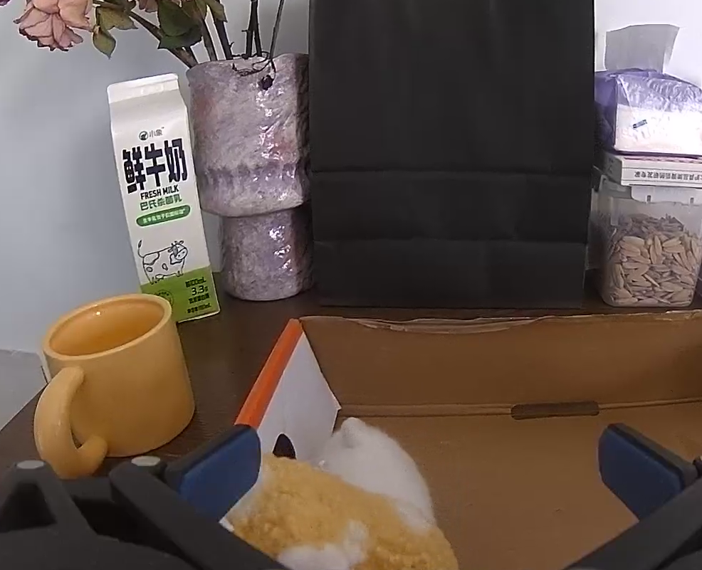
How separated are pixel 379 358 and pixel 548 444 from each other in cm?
11.7

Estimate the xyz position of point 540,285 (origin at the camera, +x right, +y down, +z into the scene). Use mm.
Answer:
(175, 0, 472)

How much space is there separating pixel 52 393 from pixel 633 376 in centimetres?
35.9

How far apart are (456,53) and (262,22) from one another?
0.227 metres

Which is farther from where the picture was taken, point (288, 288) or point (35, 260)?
point (35, 260)

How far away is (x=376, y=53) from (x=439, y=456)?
339 mm

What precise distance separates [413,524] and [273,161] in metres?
0.376

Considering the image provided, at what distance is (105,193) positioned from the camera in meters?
0.661

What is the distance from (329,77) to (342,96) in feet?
0.068

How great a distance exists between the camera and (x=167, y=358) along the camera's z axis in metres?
0.327

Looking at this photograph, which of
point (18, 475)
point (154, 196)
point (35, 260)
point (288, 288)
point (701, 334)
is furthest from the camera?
point (35, 260)

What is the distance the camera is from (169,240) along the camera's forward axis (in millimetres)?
478

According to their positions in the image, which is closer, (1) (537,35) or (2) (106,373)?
(2) (106,373)

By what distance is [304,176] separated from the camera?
505 millimetres

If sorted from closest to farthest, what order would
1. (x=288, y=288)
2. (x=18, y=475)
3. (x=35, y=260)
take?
1. (x=18, y=475)
2. (x=288, y=288)
3. (x=35, y=260)

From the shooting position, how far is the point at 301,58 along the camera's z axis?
47.5 centimetres

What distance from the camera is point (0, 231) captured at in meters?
0.725

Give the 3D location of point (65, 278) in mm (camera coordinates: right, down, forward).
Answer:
(-438, -12, 728)

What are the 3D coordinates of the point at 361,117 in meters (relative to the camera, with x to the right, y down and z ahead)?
(0.007, -0.149, 0.462)

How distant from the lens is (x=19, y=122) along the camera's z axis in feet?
2.130

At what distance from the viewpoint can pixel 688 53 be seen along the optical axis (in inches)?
17.98

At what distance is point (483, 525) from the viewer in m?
0.246

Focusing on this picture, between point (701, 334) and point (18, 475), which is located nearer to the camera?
point (18, 475)
